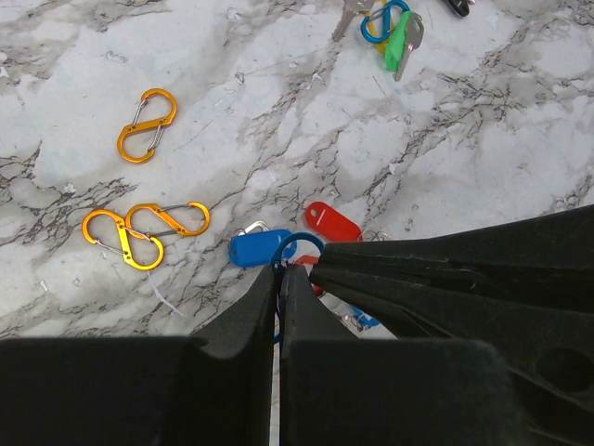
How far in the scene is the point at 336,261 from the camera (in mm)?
123

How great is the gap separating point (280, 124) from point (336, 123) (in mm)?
44

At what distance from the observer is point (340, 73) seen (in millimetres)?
277

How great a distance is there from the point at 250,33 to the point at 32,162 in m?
0.164

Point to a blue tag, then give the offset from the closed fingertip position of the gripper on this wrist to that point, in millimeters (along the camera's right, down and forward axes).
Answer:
(260,248), offset (-20, -5, 98)

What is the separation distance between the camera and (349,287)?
11.5 centimetres

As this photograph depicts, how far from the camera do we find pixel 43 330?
21.1 cm

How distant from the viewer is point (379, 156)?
0.285 m

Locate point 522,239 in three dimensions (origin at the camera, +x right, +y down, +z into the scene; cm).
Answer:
(5.3, 0.3, 8.6)

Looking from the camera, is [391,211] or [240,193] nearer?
[240,193]

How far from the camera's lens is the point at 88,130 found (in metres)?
0.223

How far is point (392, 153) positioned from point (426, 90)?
6.5 centimetres

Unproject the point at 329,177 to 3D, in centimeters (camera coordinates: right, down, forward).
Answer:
(2.2, -3.8, 27.1)

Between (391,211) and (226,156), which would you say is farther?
(391,211)

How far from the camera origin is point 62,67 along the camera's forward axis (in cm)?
22.0

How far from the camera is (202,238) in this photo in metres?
0.241

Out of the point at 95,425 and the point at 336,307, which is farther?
the point at 336,307

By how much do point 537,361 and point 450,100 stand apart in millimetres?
285
